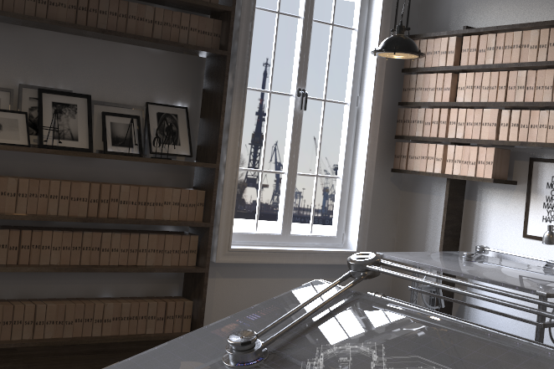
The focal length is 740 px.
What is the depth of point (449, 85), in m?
5.689
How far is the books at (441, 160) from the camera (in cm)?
573.4
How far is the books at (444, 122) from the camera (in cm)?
572.9
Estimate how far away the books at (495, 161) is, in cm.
534.7
